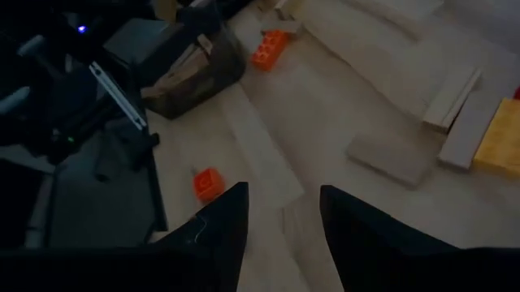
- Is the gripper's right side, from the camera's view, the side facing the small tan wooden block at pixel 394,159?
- yes
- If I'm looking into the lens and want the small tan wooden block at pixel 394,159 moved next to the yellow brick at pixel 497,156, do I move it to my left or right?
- left
